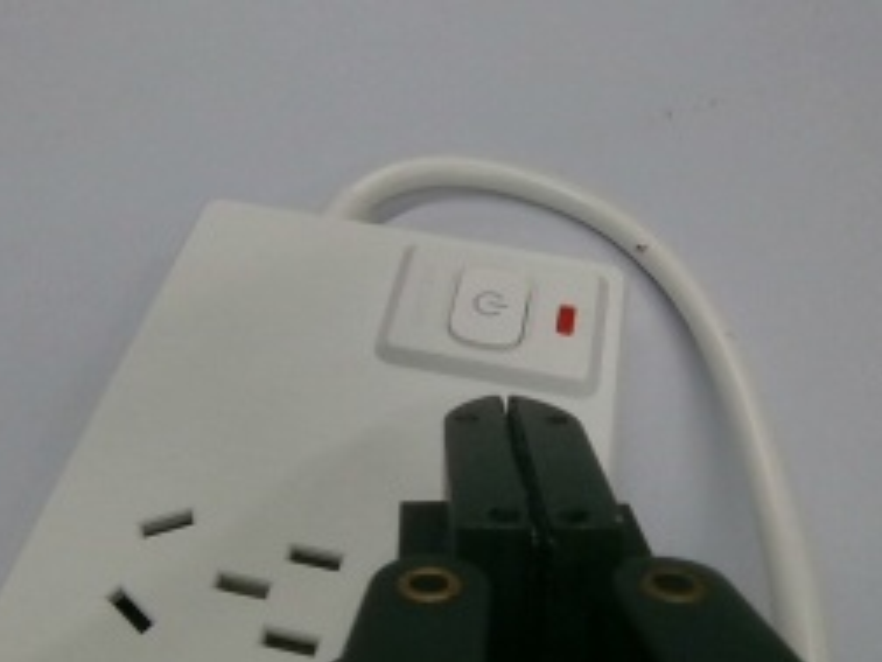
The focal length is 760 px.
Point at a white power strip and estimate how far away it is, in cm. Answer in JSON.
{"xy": [330, 327], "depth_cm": 13.6}
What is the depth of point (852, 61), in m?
0.23
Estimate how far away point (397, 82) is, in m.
0.21
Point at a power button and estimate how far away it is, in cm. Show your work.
Location: (491, 302)
Edges: (452, 302), (521, 313)
Apparent size = sqrt((521 - 452)**2 + (313 - 302)**2) = 70 px
True size ~ 1.3 cm
Distance = focal length * true size / apparent size = 760 * 1.3 / 70 = 14.1 cm
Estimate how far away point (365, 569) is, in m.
0.11
